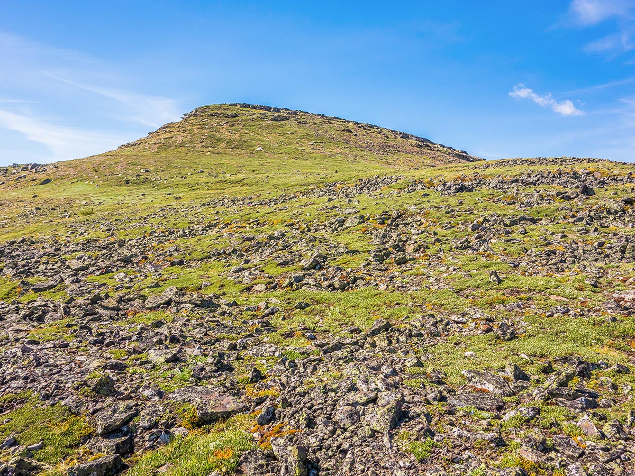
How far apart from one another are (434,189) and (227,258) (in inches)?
1467

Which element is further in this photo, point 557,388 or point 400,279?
point 400,279

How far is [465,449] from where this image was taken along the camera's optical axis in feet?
36.1

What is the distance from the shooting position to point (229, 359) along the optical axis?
60.5 ft

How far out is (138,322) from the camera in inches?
934

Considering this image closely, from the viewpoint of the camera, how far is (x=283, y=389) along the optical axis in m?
15.3

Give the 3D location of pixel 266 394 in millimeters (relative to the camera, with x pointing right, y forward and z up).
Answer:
(-2325, 14961, -7143)

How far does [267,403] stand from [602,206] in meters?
43.4

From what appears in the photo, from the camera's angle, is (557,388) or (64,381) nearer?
(557,388)

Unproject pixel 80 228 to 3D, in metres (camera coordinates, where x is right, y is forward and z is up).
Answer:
(-43.98, 61.03, 1.72)

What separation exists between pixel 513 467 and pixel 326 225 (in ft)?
122

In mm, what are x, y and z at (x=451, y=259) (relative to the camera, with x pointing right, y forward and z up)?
(12323, 30188, -1969)

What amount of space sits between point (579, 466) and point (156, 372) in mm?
17560

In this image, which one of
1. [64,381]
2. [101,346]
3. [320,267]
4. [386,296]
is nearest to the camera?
[64,381]

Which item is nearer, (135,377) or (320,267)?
(135,377)

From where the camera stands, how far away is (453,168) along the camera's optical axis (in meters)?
74.5

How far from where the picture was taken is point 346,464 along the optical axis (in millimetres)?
10945

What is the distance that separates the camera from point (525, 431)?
11.5m

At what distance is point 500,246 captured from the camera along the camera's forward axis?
31.6m

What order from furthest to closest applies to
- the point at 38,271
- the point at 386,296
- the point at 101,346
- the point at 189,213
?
1. the point at 189,213
2. the point at 38,271
3. the point at 386,296
4. the point at 101,346

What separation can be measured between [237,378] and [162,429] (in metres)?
4.03

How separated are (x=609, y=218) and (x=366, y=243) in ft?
82.5

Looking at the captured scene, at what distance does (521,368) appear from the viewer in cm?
1509
